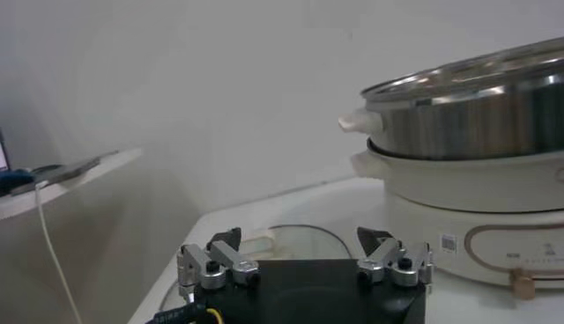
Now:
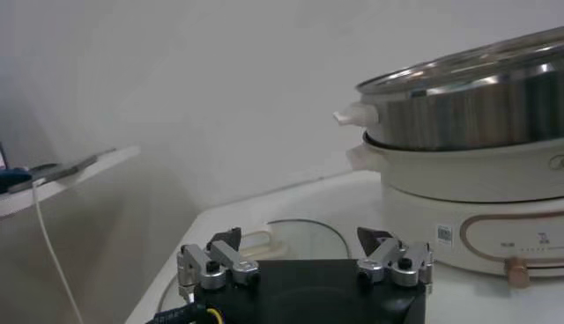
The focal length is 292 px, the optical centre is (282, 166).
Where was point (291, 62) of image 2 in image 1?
[294, 67]
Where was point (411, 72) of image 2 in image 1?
[415, 79]
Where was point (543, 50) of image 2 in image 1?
[550, 62]
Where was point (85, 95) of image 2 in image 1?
[89, 97]
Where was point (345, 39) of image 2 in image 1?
[348, 44]
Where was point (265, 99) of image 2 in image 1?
[268, 104]
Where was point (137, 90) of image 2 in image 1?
[140, 93]
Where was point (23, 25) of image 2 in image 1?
[29, 27]
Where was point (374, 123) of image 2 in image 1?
[378, 131]
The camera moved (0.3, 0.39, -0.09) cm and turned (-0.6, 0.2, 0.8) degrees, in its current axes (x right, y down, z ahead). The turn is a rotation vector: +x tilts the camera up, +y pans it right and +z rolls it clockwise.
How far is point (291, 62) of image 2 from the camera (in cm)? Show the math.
Match in image 1: (294, 67)
Lens distortion: small
Without the rotation = (294, 67) rotated by (0.6, -0.2, -0.8) degrees = (292, 63)
Shift in x = 292 - 291 = 1 px, too small to triangulate
Depth by eye ≈ 67.3 cm
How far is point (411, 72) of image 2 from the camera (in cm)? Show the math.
Match in image 1: (415, 79)
Lens distortion: small
Without the rotation = (415, 79) rotated by (0.6, -0.2, -0.8) degrees = (413, 74)
Shift in x = 413 - 411 = 2 px, too small to triangulate
Depth by eye ≈ 46.6 cm
